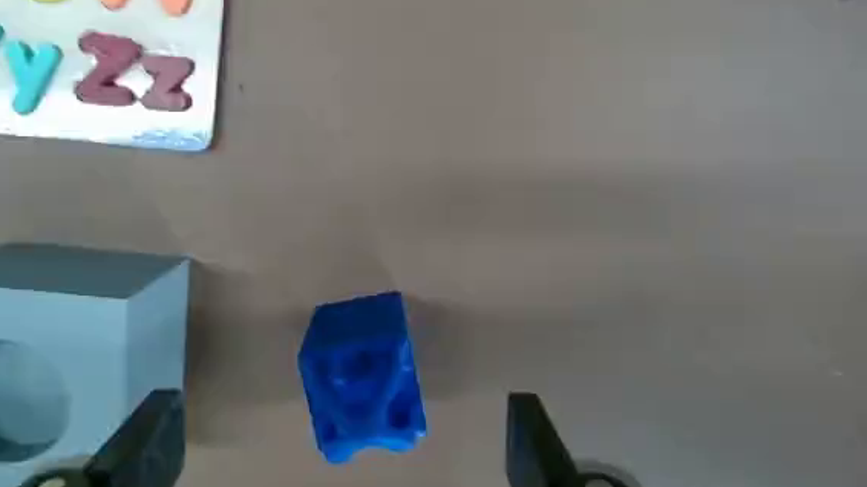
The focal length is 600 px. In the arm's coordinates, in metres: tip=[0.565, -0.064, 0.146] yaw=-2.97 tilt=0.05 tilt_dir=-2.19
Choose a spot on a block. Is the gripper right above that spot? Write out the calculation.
Block: pixel (28, 348)
Where the gripper would land: (357, 285)
Offset right in the image ≈ -0.130 m
Offset up in the image ≈ -0.010 m
Image right, in the arm's axes = (cos(yaw), sin(yaw)) = (cos(-2.97), sin(-2.97)) = (-0.985, -0.171)
Image up, in the arm's axes = (-sin(yaw), cos(yaw)) = (0.171, -0.985)
Move = offset right * image right + offset up * image up = -0.130 * (-0.985, -0.171) + (-0.010) * (0.171, -0.985) = (0.126, 0.032) m
Goal = tip + move = (0.565, -0.064) + (0.126, 0.032) = (0.691, -0.032) m
Length of the move = sqrt(0.126^2 + 0.032^2) = 0.130 m
Lined up (within 0.02 m)? 0.130 >= 0.02, so no
